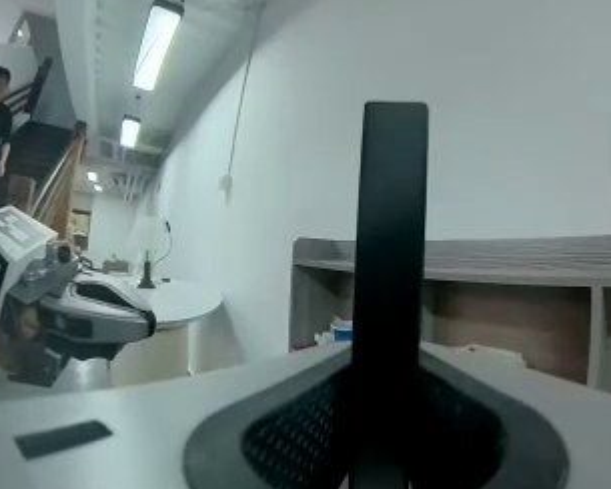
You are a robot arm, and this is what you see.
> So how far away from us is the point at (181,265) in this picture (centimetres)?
262.4 centimetres
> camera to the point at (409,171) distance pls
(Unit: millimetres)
67 millimetres
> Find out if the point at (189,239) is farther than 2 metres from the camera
yes
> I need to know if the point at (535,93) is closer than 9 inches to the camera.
no
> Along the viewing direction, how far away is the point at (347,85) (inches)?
33.6 inches
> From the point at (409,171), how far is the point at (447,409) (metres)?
0.062 metres
